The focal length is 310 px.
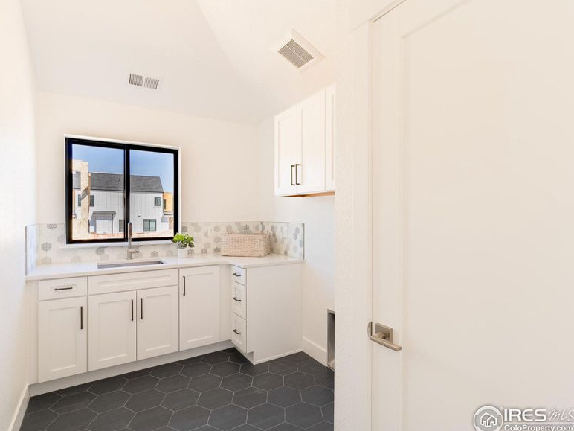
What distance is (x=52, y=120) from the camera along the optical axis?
2.92 metres

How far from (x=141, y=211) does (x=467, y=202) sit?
3195 mm

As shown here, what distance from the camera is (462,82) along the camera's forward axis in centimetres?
83

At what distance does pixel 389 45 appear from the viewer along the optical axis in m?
1.02

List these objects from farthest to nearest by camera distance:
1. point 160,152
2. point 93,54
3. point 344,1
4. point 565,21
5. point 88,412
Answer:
point 160,152, point 93,54, point 88,412, point 344,1, point 565,21

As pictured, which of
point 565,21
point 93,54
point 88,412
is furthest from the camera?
point 93,54

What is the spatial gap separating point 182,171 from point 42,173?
49.4 inches

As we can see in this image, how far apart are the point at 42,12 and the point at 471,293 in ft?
10.6

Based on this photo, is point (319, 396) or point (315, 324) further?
point (315, 324)

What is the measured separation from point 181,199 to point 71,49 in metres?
1.62

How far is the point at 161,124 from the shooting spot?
11.3 feet

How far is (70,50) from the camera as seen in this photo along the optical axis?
8.66ft

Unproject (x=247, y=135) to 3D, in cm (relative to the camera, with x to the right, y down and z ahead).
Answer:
(-49, -101, 399)

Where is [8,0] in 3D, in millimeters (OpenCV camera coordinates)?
(-1587, -1224, 1817)

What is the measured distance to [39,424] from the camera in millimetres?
2054

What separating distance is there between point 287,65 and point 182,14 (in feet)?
3.00

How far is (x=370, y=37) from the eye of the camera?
1078 millimetres

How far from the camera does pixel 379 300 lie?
3.47 feet

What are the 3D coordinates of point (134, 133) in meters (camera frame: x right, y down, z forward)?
(-1.59, -0.85, 3.31)

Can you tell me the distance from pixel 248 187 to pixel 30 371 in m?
2.65

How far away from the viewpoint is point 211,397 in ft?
7.74

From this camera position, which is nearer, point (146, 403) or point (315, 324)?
point (146, 403)
